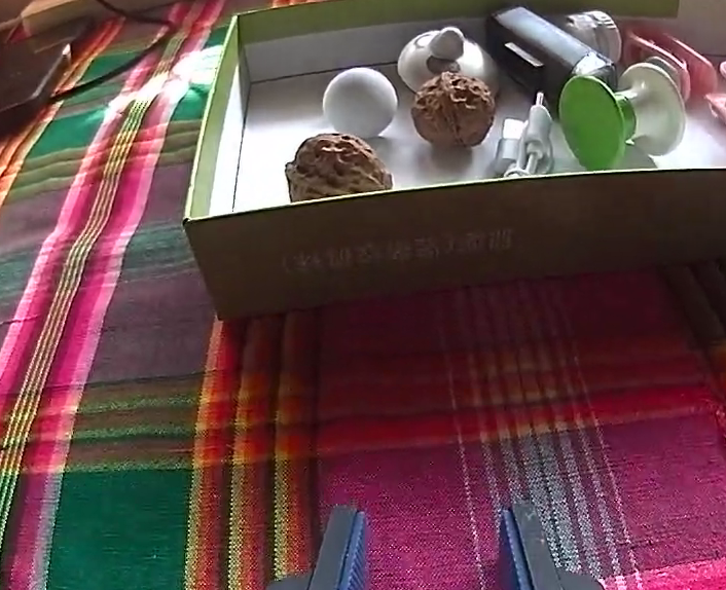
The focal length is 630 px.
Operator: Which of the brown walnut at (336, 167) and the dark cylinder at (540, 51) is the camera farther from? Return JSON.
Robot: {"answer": "dark cylinder"}
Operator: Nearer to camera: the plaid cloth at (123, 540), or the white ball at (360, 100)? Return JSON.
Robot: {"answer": "plaid cloth"}
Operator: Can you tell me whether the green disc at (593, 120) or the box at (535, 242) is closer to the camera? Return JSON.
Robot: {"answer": "box"}
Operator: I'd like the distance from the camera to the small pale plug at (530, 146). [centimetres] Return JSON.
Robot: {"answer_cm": 19.6}
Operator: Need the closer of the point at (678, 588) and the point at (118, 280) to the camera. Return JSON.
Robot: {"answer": "point at (678, 588)"}
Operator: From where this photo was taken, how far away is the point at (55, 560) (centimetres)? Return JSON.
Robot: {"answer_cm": 12.7}
